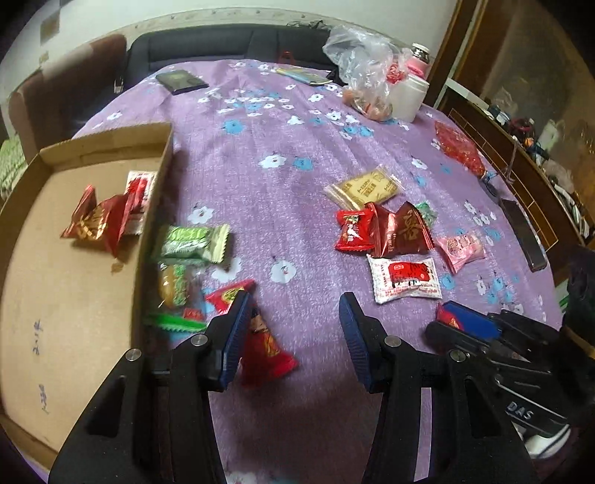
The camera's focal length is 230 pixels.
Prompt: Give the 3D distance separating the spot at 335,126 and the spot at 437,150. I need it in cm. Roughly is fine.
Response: 23 centimeters.

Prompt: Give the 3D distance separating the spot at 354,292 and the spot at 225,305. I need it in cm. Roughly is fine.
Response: 9 centimeters.

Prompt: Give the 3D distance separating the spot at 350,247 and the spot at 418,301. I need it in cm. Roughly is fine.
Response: 8 centimeters.

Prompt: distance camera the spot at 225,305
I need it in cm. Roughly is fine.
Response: 14 centimeters.

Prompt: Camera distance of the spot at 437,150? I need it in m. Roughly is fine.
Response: 0.35 meters.

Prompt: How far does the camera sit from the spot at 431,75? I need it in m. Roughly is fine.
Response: 1.07 meters.

